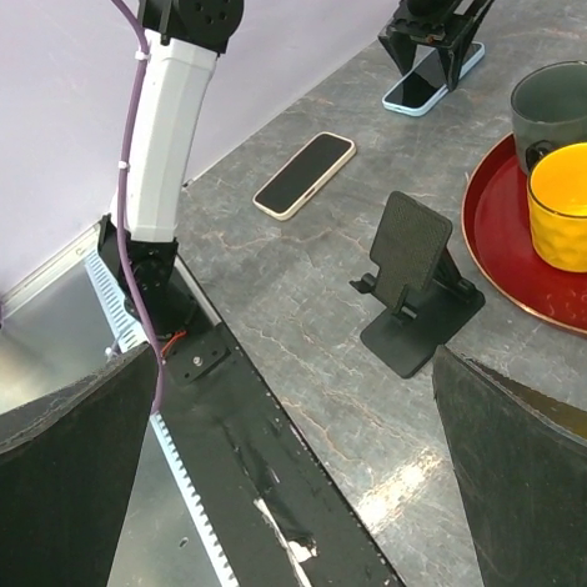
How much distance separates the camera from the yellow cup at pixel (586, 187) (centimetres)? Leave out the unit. 44.9
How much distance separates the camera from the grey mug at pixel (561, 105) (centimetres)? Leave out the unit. 50.5
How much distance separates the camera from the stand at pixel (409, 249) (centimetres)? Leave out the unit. 40.1
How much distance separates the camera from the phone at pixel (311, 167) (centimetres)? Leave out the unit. 67.0
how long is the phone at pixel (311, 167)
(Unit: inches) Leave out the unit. 6.0
